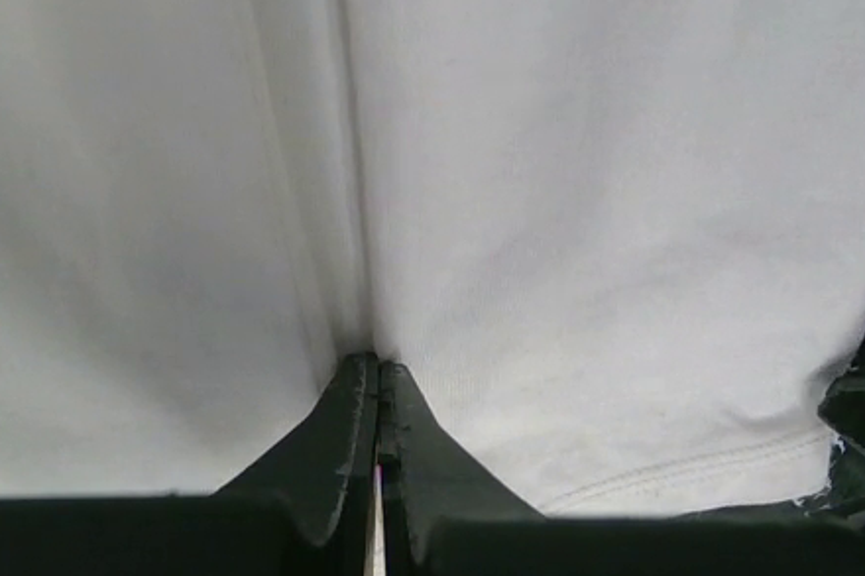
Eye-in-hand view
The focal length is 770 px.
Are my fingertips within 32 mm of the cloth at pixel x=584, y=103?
no
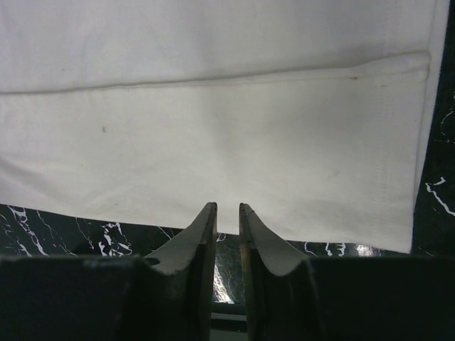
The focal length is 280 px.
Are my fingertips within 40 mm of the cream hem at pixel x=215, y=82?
no
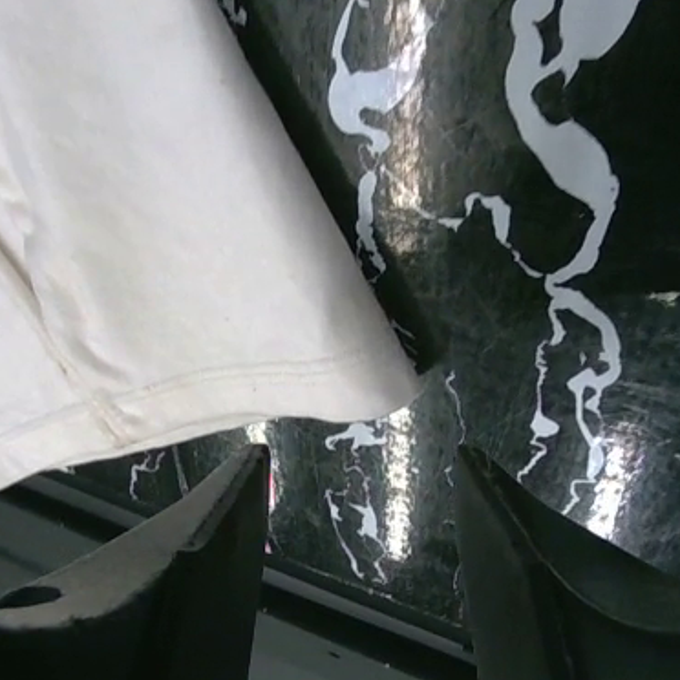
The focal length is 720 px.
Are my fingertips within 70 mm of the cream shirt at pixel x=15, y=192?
no
